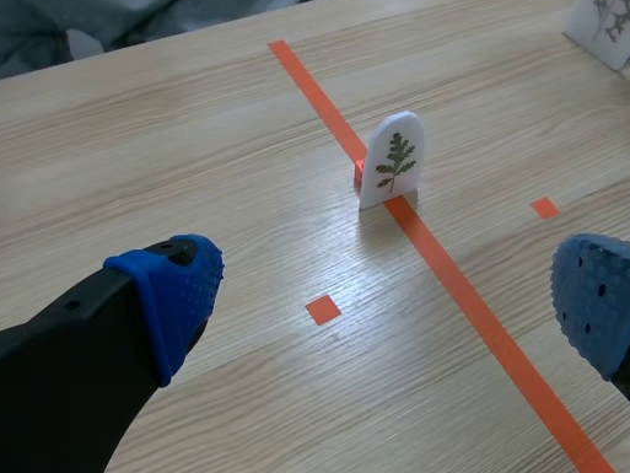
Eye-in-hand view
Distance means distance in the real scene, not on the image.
(1) If I drew a straight line from the point at x=364, y=145 to the point at x=48, y=403, how long would it be?
Solution: 41.0 cm
(2) the depth at the point at x=525, y=342?
Solution: 33.9 cm
(3) Is it the point at x=237, y=150 or the point at x=48, y=403 that's farther from the camera?
Solution: The point at x=237, y=150
(4) Estimate how far from the lens the point at x=364, y=145 is.
Solution: 45.8 cm
(5) Depth reading at the point at x=517, y=272?
Solution: 37.4 cm
(6) Please compare the point at x=60, y=6 and the point at x=495, y=14 and say which is nearer to the camera.
Solution: The point at x=495, y=14
(7) How far apart are the point at x=525, y=342 and the point at x=237, y=150 in real space, point to point?
Solution: 29.8 cm
